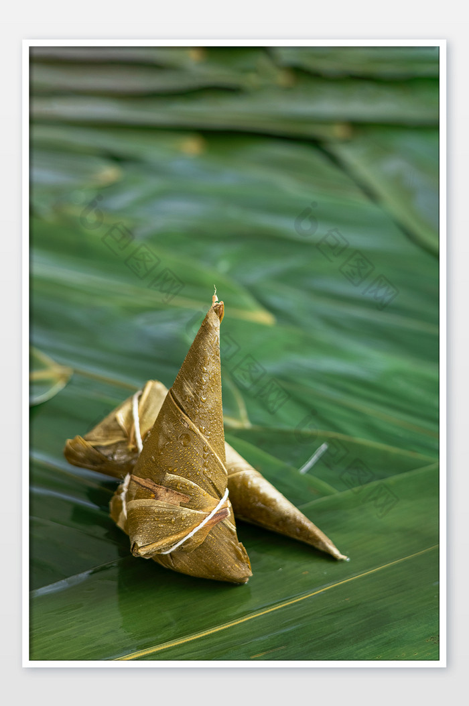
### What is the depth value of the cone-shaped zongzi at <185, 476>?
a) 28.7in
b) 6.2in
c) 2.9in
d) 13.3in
d

